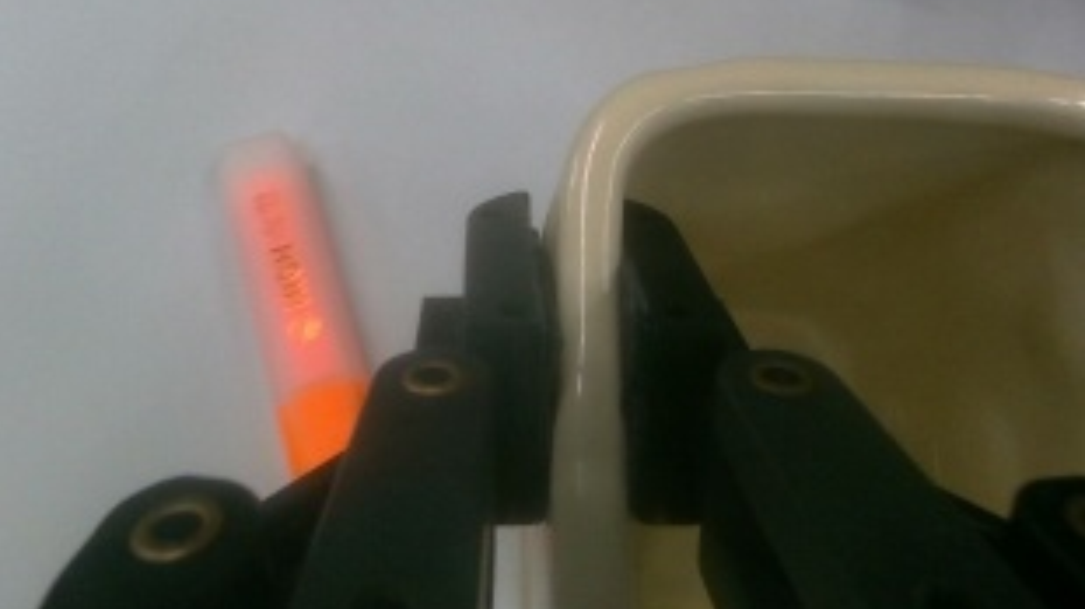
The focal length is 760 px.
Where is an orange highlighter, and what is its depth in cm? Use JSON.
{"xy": [302, 313], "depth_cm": 19.9}
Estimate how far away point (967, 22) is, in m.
0.27
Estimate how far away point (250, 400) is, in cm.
20.1
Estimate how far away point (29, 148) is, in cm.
23.4
